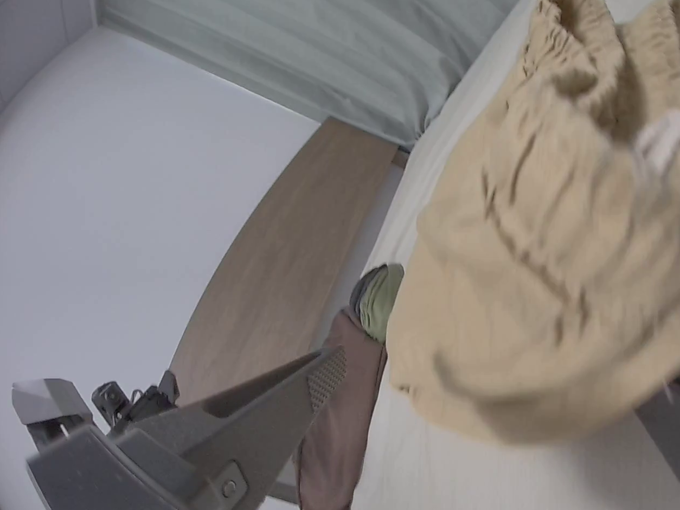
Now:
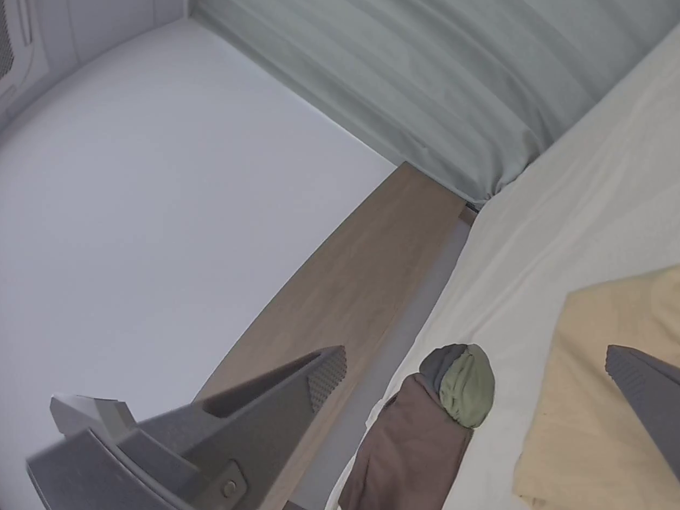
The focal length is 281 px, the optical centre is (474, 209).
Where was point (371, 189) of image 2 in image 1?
[298, 150]
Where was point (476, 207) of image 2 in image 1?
[407, 149]
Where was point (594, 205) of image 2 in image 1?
[490, 91]
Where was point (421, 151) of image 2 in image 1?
[343, 102]
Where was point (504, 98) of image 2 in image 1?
[414, 28]
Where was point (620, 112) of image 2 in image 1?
[523, 12]
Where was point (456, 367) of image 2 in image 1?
[371, 284]
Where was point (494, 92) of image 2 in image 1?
[403, 24]
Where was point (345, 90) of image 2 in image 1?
[257, 56]
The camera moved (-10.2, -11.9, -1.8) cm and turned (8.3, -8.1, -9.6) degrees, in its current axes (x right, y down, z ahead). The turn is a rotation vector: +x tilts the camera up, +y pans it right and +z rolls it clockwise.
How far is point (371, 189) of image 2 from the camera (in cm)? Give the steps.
In image 1: (298, 150)
Lens distortion: too large to triangulate
Depth ≈ 131.3 cm
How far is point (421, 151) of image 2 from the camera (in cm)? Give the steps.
In image 1: (343, 102)
Lens distortion: too large to triangulate
Depth ≈ 139.0 cm
